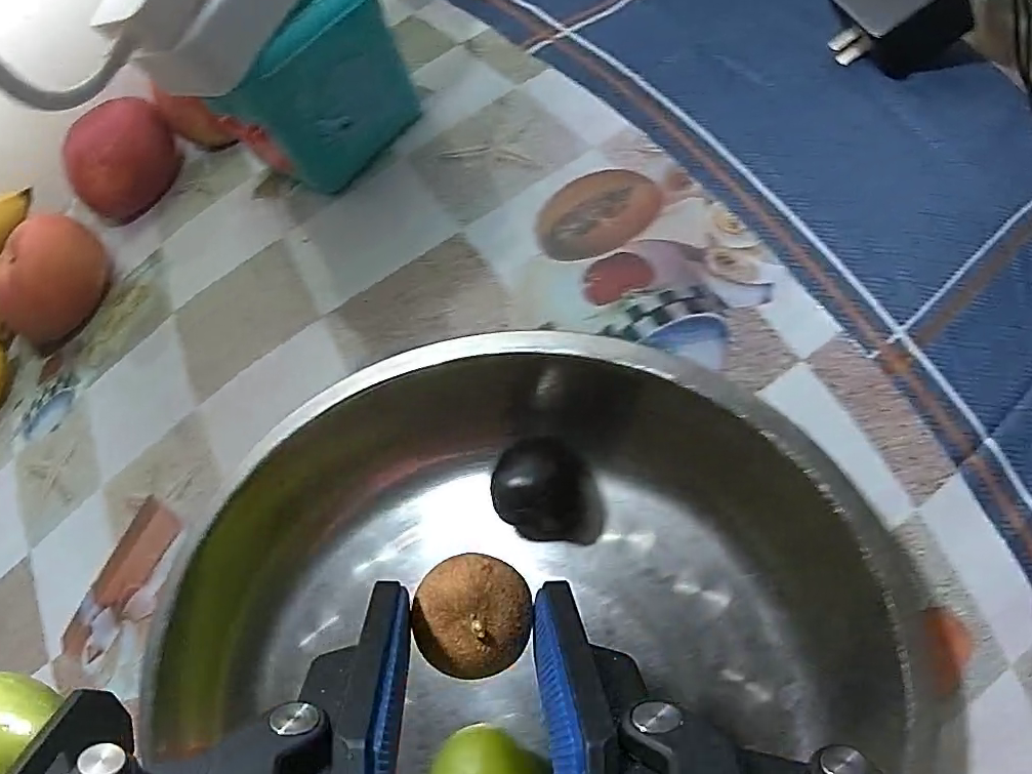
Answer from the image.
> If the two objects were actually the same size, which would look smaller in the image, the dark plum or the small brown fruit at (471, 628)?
the dark plum
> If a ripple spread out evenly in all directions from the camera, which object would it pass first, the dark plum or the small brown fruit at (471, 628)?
the small brown fruit
